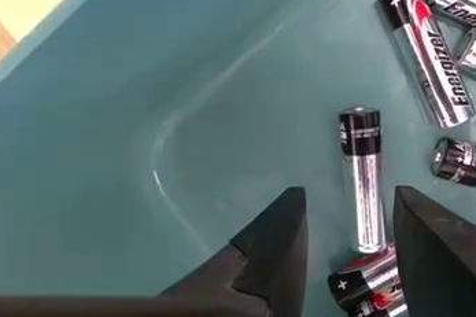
**Question:** Splitting the image down the middle and listing items per half, on which half's list, right or left, does the silver-and-black battery at pixel (358,120) appear?
**Answer:** right

**Question:** Explaining to a person looking back at the camera: is the silver-and-black battery at pixel (358,120) on their right or left relative to the silvery battery at pixel (468,165)?
**Answer:** right

**Question:** From the camera's view, which way should the gripper move to get away from the silvery battery at pixel (468,165): right or left?
**Answer:** left

**Question:** To centre the teal plastic bin at pixel (148,121) in view, should the wrist camera pan right or left?
**Answer:** left

